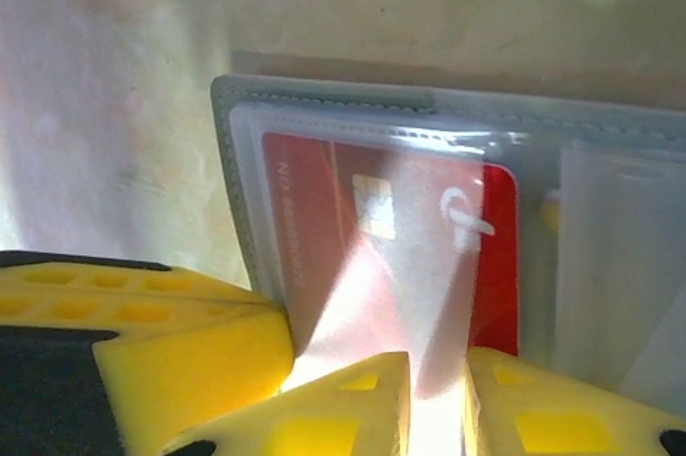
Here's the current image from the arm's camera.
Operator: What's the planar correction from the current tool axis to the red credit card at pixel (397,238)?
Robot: Move 0.006 m left and 0.020 m up.
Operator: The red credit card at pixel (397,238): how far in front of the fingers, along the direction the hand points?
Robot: Looks like 0.011 m.
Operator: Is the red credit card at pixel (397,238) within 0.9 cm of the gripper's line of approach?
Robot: No.
